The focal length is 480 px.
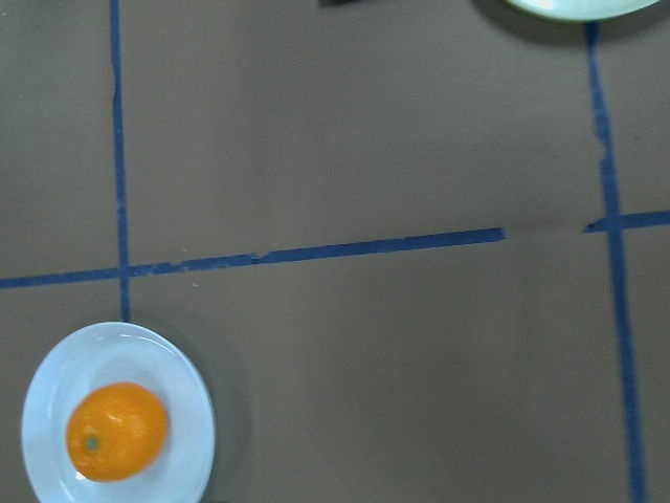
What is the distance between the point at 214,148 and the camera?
0.421 meters

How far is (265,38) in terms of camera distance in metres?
0.416

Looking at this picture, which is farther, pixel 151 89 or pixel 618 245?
pixel 151 89

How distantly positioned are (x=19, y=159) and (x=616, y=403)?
55.8 cm

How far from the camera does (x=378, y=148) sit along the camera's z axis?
15.14 inches

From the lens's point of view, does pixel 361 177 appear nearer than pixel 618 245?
No

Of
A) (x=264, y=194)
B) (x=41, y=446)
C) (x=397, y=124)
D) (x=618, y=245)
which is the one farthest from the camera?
(x=41, y=446)

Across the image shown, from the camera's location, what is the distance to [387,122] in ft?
1.260

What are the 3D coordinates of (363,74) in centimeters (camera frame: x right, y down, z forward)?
(2.2, -14.2, 39.2)

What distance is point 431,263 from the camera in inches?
14.48

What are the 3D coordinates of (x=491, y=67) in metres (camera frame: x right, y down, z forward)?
(0.118, -0.138, 0.367)

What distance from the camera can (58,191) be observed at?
460 millimetres

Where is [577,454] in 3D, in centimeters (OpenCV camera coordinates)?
(16.7, 14.1, 33.4)

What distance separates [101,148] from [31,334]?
188 mm

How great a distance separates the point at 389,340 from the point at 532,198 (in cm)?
14.9

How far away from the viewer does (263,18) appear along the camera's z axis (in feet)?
1.371

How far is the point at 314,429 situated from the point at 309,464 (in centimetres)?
2.8

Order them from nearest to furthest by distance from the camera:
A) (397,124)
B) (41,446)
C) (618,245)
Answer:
(618,245), (397,124), (41,446)

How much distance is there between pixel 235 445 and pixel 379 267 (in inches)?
7.43

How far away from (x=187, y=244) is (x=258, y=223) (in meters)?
0.068

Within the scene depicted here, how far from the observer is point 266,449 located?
1.281 feet

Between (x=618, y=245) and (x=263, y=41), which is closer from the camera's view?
(x=618, y=245)

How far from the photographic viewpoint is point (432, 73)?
0.377m
